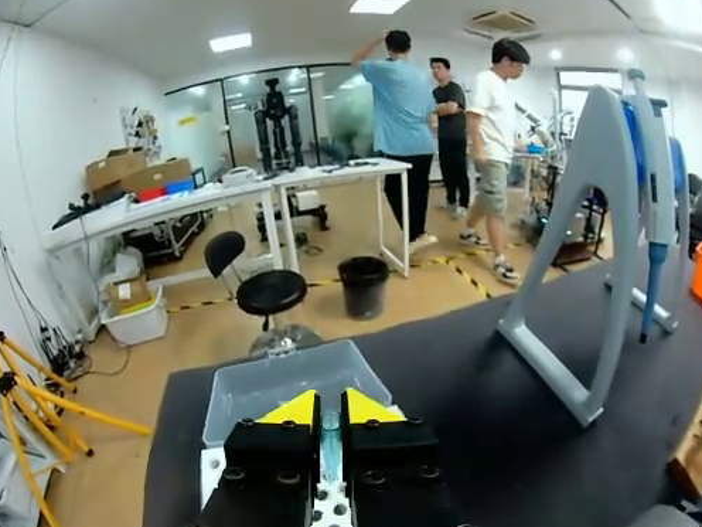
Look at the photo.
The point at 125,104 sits 2.67 m from the camera.
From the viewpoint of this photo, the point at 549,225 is 0.23 m away.
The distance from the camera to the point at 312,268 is 2.24 m.
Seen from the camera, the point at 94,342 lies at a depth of 1.45 m.
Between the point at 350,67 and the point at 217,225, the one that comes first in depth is the point at 217,225.
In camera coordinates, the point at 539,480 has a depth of 0.15 m.
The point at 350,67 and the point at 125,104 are 4.01 m apart.
